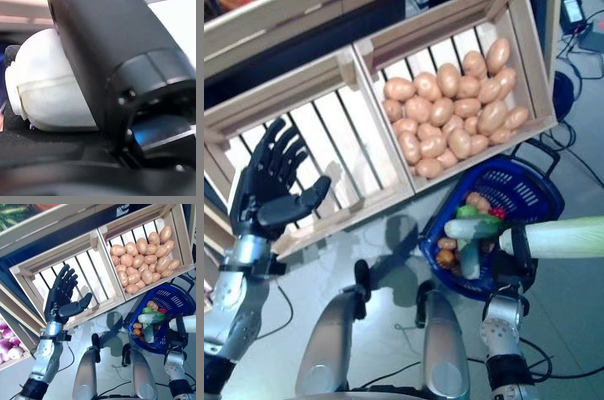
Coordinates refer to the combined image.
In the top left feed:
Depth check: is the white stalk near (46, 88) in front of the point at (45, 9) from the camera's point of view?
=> Yes
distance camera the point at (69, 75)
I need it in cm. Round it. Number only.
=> 9
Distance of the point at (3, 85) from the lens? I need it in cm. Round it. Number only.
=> 45
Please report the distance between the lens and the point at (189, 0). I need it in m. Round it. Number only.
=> 0.10
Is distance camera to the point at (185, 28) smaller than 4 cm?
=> No
